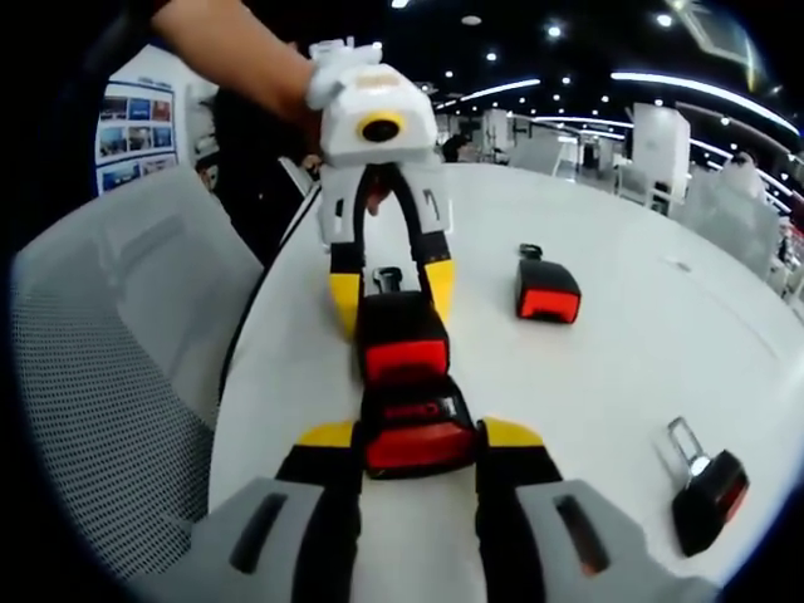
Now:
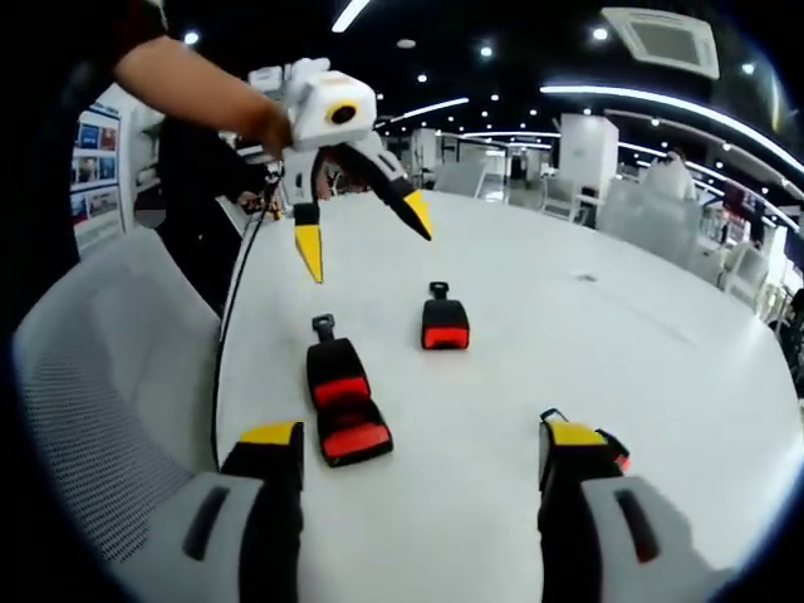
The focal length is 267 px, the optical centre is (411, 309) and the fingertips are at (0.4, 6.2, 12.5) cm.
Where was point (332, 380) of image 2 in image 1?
[394, 340]
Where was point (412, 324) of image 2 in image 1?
[502, 286]
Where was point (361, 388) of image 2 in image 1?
[436, 358]
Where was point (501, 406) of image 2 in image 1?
[619, 405]
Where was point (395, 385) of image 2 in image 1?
[482, 356]
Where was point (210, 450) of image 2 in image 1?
[214, 414]
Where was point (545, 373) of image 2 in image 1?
[662, 368]
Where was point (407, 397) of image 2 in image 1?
[499, 374]
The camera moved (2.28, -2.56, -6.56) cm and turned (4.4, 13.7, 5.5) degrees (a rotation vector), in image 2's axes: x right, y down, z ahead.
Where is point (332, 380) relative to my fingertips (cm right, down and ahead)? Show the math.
Match in image 1: (394, 340)
Lens distortion: too large to triangulate
Depth ≈ 19.8 cm
Right of the camera ≈ -6.2 cm
Down from the camera ≈ 5.6 cm
From the fingertips = (right, down, depth) − fingertips = (-6.2, 5.6, 19.8) − (0.4, 6.2, 12.5) = (-6.6, -0.6, 7.3) cm
Between the fingers? no
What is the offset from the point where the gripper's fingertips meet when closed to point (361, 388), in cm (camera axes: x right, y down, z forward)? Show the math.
Match in image 1: (436, 358)
Lens distortion: too large to triangulate
Depth ≈ 20.3 cm
Right of the camera ≈ -4.0 cm
Down from the camera ≈ 6.3 cm
From the fingertips = (right, down, depth) − fingertips = (-4.0, 6.3, 20.3) − (0.4, 6.2, 12.5) = (-4.4, 0.1, 7.8) cm
Between the fingers? no
